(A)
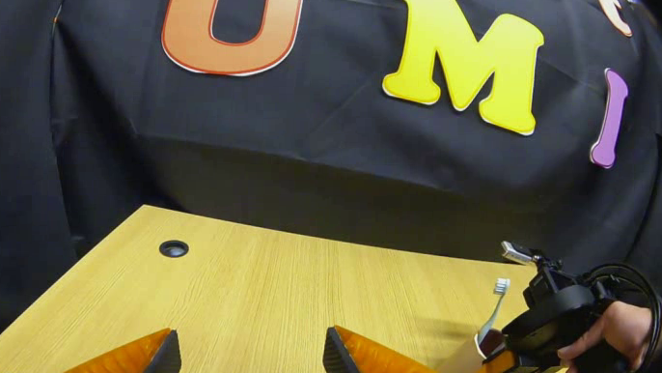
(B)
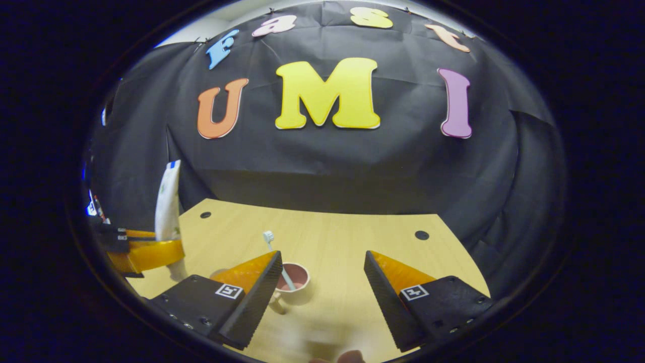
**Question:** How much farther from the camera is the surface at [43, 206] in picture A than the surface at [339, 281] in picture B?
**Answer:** 5.6 inches

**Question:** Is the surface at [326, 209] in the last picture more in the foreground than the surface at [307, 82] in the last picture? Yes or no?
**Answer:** no

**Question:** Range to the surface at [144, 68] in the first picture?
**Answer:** 19.5 inches

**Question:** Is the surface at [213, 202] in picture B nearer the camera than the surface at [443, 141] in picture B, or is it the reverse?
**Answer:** the surface at [443, 141] in picture B

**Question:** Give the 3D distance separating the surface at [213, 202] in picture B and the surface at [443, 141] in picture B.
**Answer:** 39.9 inches

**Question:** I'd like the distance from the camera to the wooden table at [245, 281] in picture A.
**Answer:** 17.2 inches

